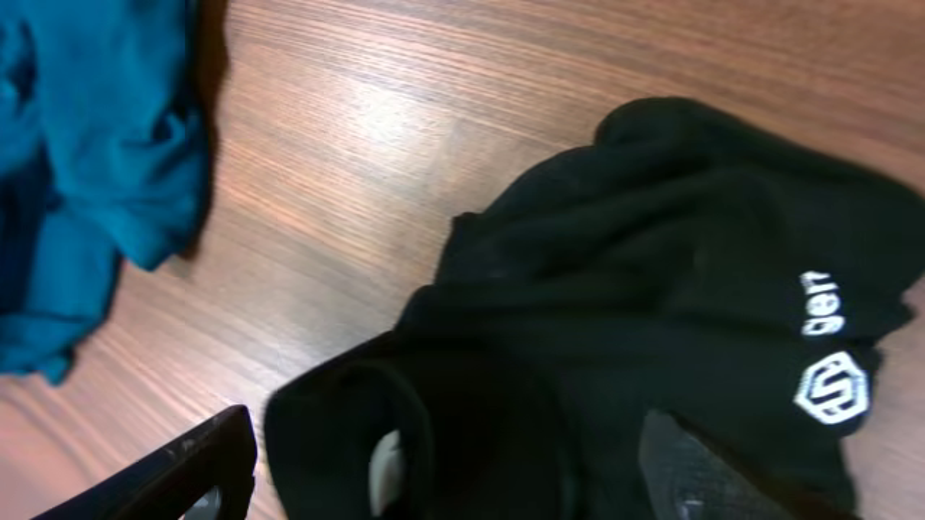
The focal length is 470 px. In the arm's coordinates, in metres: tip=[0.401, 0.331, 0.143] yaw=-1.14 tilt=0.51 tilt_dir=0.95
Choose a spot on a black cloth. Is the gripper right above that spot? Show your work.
Black cloth: pixel (682, 272)
Spot straight below the gripper: (523, 349)
Gap right in the image ≈ 0.058 m
Gap up in the image ≈ 0.031 m
Image right, in the arm's axes = (cos(yaw), sin(yaw)) = (cos(-1.14), sin(-1.14)) = (0.418, -0.909)
Image up, in the arm's axes = (-sin(yaw), cos(yaw)) = (0.909, 0.418)
Move = gap right × image right + gap up × image up = 0.058 × (0.418, -0.909) + 0.031 × (0.909, 0.418) = (0.052, -0.040) m
Target = tip + move = (0.401, 0.331) + (0.052, -0.040) = (0.453, 0.291) m
Distance to move = √(0.052² + (-0.040)²) = 0.066 m
Lined up (within 0.02 m)? 0.066 ≥ 0.02, so no
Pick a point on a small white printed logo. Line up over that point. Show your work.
Small white printed logo: pixel (833, 397)
Spot straight below the gripper: (523, 349)
Gap right in the image ≈ 0.104 m
Gap up in the image ≈ -0.010 m
Image right, in the arm's axes = (cos(yaw), sin(yaw)) = (cos(-1.14), sin(-1.14)) = (0.418, -0.909)
Image up, in the arm's axes = (-sin(yaw), cos(yaw)) = (0.909, 0.418)
Move = gap right × image right + gap up × image up = 0.104 × (0.418, -0.909) + (-0.010) × (0.909, 0.418) = (0.034, -0.099) m
Target = tip + move = (0.401, 0.331) + (0.034, -0.099) = (0.435, 0.232) m
Distance to move = √(0.034² + (-0.099)²) = 0.105 m
Lined up before moving (within 0.02 m)? 0.105 ≥ 0.02, so no
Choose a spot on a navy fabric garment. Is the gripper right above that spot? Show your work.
Navy fabric garment: pixel (104, 143)
Spot straight below the gripper: (523, 349)
Gap right in the image ≈ -0.274 m
Gap up in the image ≈ 0.110 m
Image right, in the arm's axes = (cos(yaw), sin(yaw)) = (cos(-1.14), sin(-1.14)) = (0.418, -0.909)
Image up, in the arm's axes = (-sin(yaw), cos(yaw)) = (0.909, 0.418)
Move = gap right × image right + gap up × image up = -0.274 × (0.418, -0.909) + 0.110 × (0.909, 0.418) = (-0.015, 0.295) m
Target = tip + move = (0.401, 0.331) + (-0.015, 0.295) = (0.386, 0.626) m
Distance to move = √((-0.015)² + 0.295²) = 0.295 m
Lined up (within 0.02 m)? 0.295 ≥ 0.02, so no
